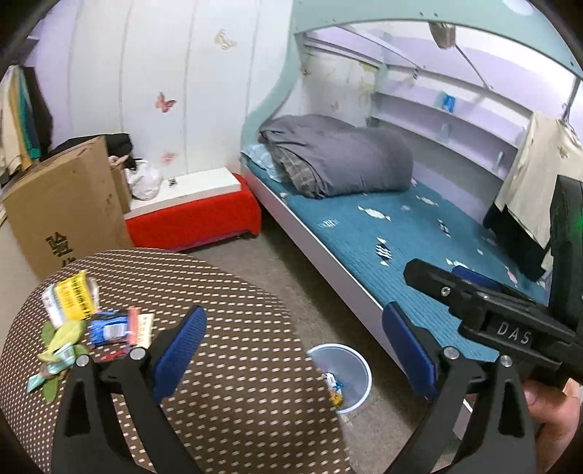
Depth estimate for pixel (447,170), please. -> about 128.8 centimetres
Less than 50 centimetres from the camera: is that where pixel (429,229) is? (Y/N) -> N
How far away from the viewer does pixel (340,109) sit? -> about 152.8 centimetres
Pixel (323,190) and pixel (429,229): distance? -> about 58.8 centimetres
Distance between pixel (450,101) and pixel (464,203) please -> about 73.1 centimetres
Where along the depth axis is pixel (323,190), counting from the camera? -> about 103.1 centimetres
